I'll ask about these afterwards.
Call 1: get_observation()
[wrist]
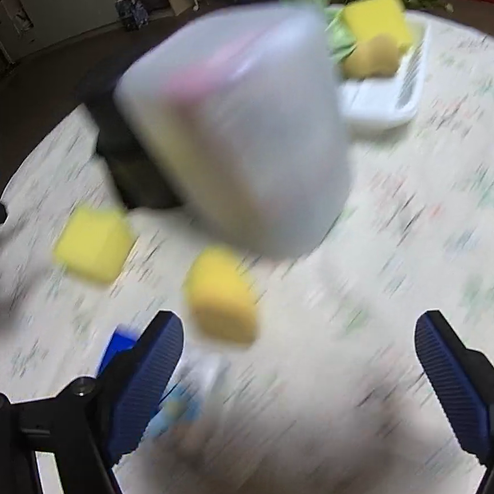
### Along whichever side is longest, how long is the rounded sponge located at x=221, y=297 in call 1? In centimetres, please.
My estimate is 5.7 cm.

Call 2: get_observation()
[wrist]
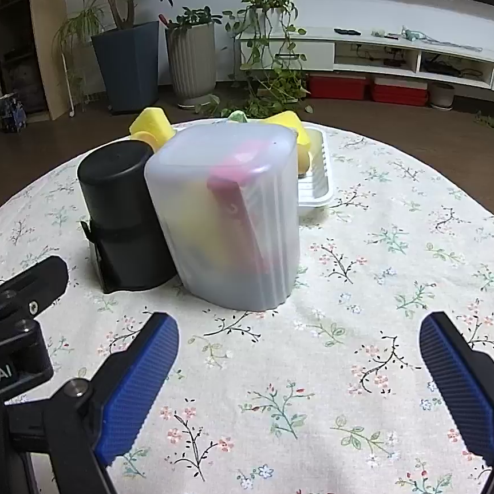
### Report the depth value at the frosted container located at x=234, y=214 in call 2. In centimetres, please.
It's 22.7 cm away.

